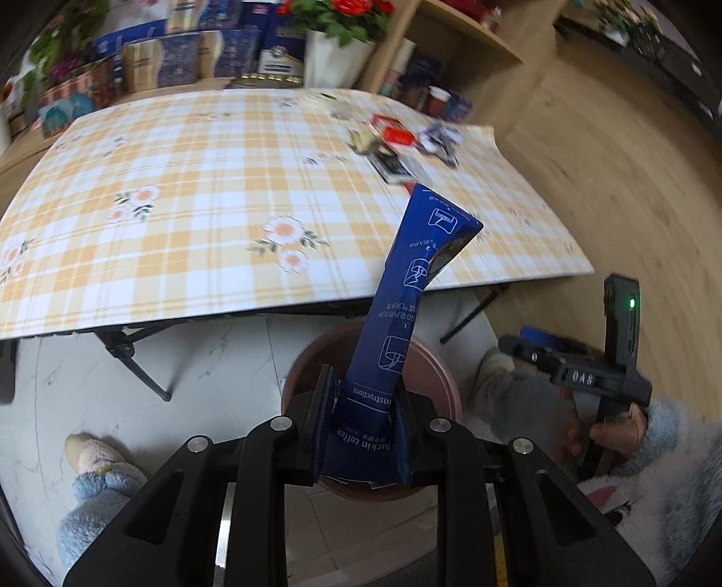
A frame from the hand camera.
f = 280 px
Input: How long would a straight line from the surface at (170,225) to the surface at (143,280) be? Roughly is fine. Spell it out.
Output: seven centimetres
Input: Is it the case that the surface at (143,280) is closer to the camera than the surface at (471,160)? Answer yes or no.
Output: yes
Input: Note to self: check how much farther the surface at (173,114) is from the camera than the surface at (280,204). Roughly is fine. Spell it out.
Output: five centimetres
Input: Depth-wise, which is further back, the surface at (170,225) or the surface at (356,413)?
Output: the surface at (170,225)
